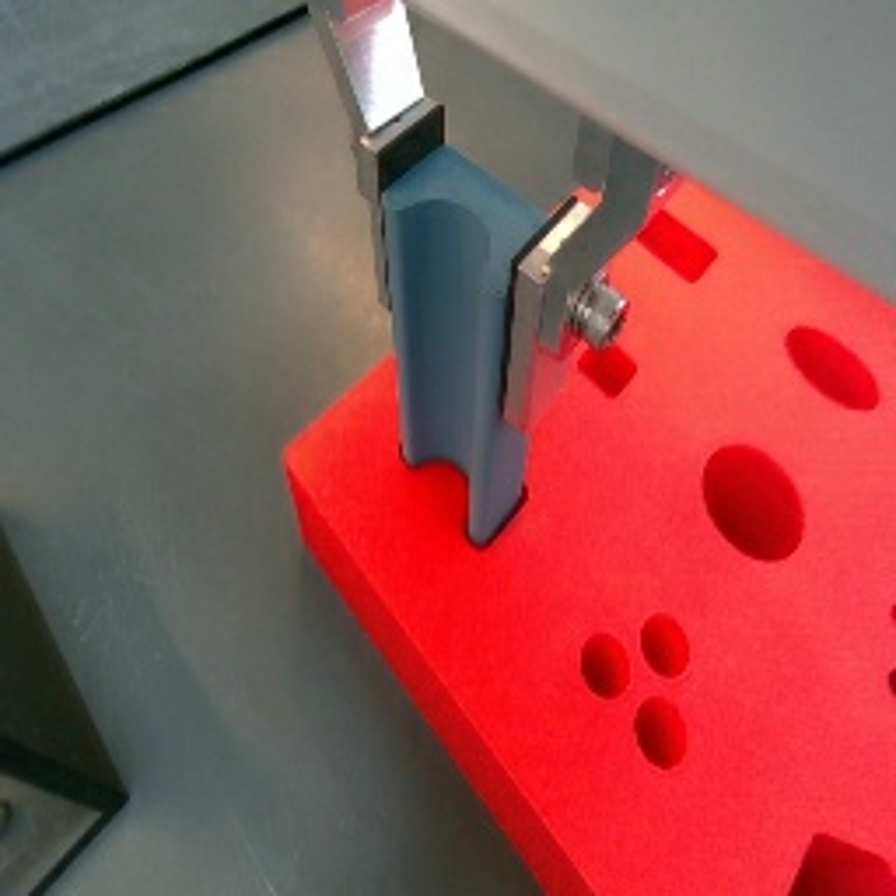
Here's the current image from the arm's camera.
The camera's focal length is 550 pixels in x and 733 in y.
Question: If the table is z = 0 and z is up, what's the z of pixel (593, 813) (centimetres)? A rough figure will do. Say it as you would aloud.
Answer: Five centimetres.

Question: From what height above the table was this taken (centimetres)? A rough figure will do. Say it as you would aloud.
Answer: Twenty-one centimetres.

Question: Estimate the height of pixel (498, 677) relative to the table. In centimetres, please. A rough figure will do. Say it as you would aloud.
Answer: Five centimetres.

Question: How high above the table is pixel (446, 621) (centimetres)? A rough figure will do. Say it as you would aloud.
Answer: Five centimetres.

